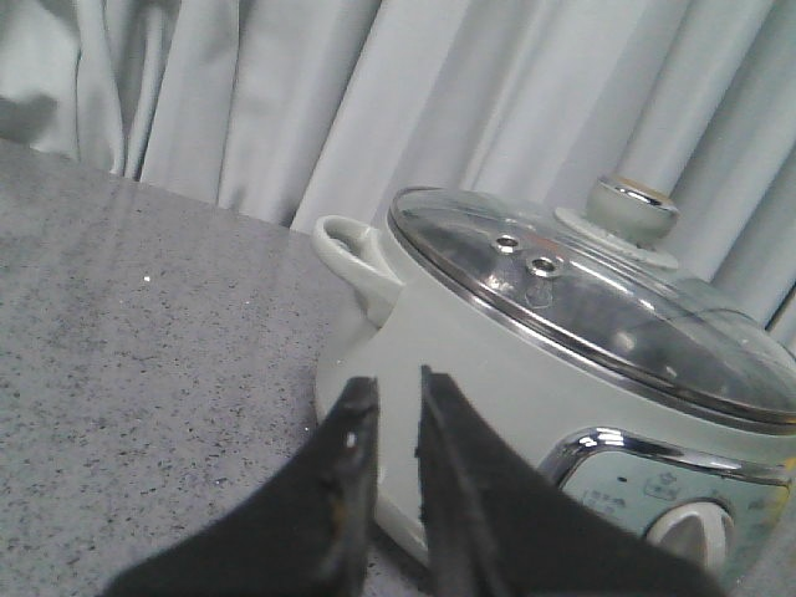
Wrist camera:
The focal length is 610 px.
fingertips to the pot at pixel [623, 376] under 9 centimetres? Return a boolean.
False
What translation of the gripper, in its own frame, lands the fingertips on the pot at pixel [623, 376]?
Right by 8.8 centimetres, down by 4.7 centimetres and forward by 10.8 centimetres
